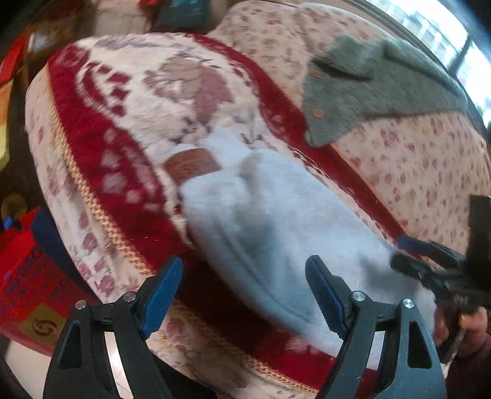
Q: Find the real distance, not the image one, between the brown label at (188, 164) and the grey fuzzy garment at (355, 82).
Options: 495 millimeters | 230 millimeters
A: 495 millimeters
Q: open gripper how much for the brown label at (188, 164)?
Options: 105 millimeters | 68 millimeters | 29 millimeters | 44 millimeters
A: 44 millimeters
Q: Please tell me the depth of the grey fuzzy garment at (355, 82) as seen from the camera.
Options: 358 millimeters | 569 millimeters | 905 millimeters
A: 358 millimeters
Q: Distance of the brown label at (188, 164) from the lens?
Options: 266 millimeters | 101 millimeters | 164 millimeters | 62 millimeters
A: 164 millimeters
